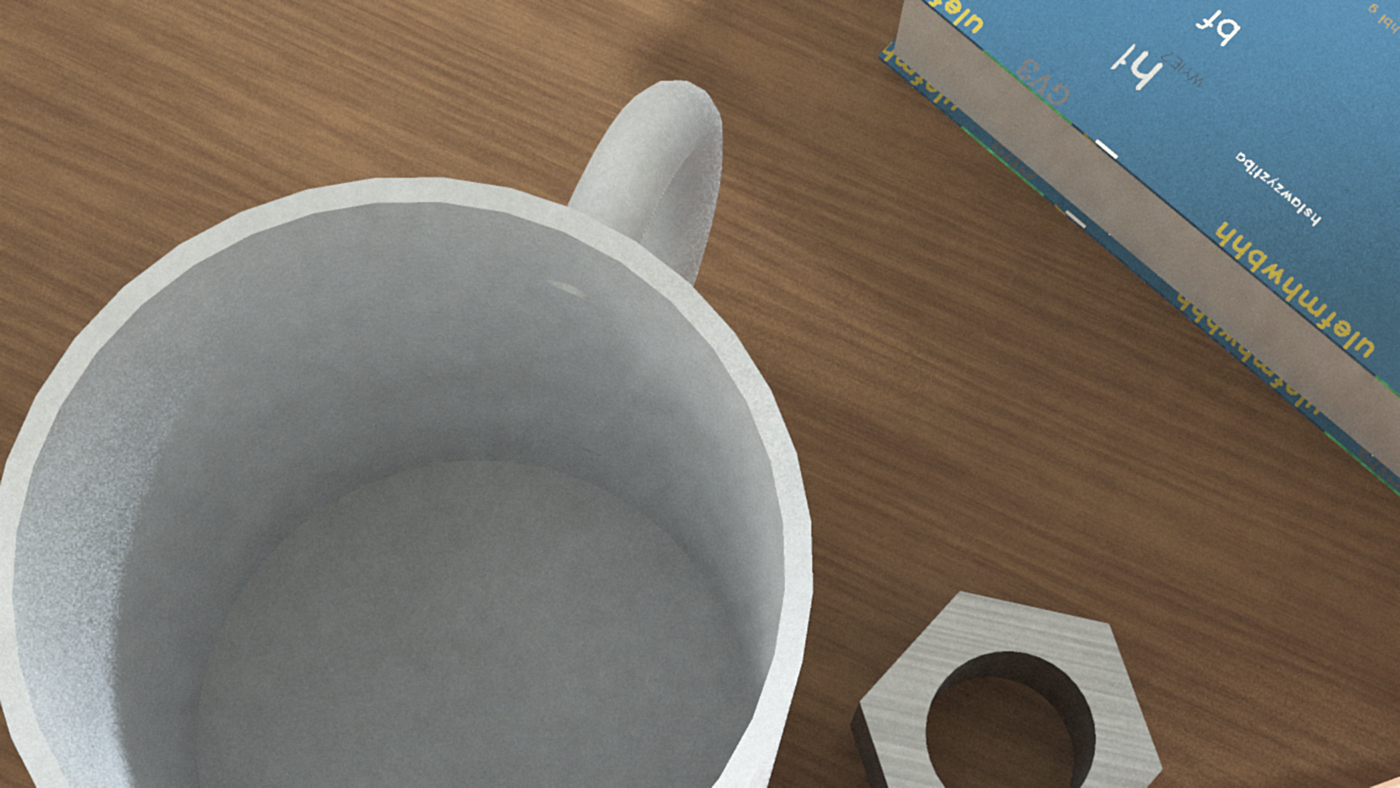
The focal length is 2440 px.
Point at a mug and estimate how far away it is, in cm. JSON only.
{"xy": [415, 499], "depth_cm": 37.8}
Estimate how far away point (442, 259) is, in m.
0.295
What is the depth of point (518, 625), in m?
0.372
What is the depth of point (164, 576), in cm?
33.2
